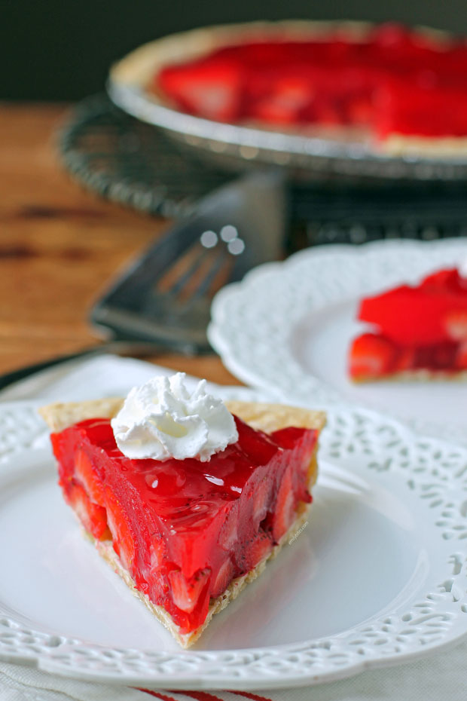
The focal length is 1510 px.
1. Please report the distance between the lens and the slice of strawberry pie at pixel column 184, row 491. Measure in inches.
18.4 inches
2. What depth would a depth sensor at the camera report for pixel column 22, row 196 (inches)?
31.4 inches
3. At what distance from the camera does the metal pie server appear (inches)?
26.3 inches
